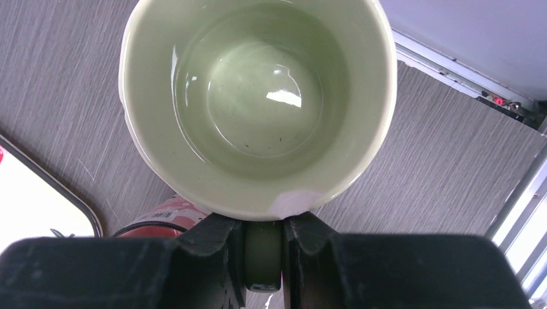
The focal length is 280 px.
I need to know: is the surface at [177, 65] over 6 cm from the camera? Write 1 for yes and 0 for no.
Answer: 1
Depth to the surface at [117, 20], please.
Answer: 26.7 cm
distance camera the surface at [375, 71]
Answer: 9.7 cm
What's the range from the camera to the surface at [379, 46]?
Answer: 9.2 cm
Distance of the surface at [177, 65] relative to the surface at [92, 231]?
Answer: 26.1 cm
